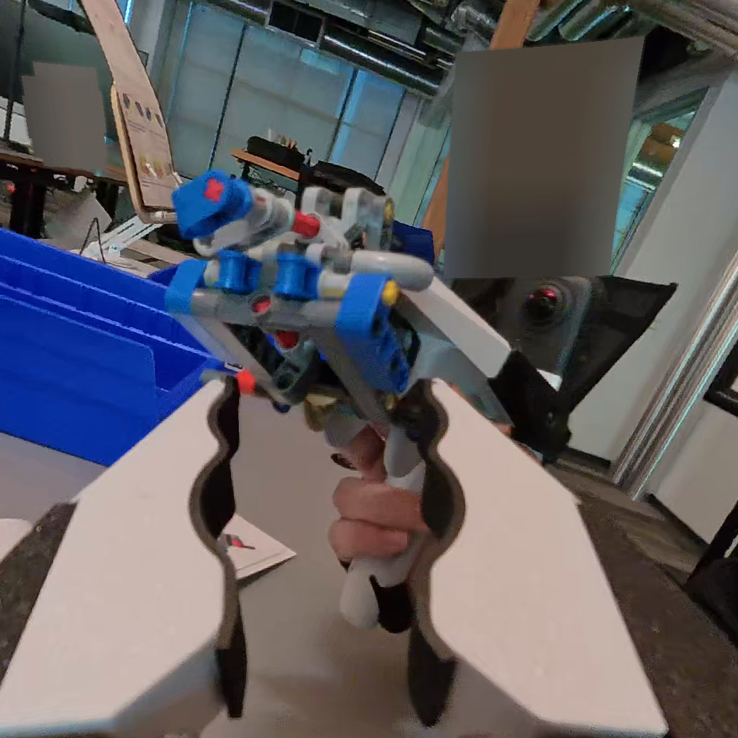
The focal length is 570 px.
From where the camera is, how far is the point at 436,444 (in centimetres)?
10.9

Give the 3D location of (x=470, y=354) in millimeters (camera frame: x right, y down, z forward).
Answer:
(32, -3, 192)

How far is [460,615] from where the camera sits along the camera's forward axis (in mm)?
72

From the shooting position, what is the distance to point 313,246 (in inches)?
5.17

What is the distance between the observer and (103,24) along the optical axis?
1102 mm

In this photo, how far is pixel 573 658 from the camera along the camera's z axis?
0.067 meters

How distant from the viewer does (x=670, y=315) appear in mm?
3953

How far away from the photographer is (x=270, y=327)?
0.132 m

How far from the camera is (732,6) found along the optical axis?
3211mm

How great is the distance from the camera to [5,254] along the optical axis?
55.6 centimetres
